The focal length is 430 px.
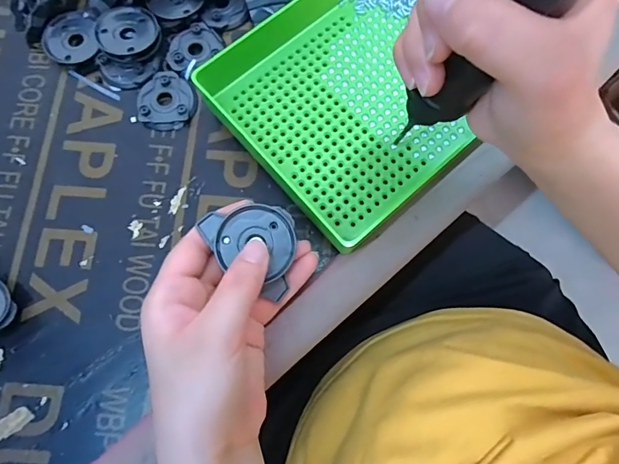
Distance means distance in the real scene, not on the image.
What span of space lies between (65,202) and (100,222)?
2.8cm

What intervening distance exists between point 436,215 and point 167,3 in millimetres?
250

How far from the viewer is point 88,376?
263mm

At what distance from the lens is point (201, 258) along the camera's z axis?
0.237m

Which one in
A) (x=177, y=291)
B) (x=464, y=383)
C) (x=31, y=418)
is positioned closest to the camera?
(x=177, y=291)

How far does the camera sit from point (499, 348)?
311 mm

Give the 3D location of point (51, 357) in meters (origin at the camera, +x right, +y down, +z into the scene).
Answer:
(-0.154, 0.076, 0.266)

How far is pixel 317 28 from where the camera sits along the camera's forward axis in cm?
30.8

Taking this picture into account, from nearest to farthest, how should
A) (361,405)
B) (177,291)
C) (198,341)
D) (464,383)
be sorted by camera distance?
(198,341) < (177,291) < (464,383) < (361,405)

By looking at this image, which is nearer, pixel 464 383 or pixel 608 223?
pixel 608 223

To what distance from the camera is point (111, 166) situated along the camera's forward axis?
298 mm

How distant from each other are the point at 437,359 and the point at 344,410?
0.086 meters

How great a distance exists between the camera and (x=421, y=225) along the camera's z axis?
10.75 inches

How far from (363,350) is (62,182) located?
0.872ft

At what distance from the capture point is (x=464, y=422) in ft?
0.905

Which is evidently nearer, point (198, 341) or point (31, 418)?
point (198, 341)

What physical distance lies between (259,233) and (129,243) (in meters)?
0.102

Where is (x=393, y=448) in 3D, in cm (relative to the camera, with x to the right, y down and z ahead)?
(5.7, 14.4, 28.3)

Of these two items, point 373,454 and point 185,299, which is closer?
point 185,299

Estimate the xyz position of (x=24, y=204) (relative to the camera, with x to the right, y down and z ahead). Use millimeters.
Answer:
(-188, -18, 294)

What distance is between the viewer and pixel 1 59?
0.323m

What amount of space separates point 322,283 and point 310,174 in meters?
0.071

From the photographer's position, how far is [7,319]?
262 millimetres
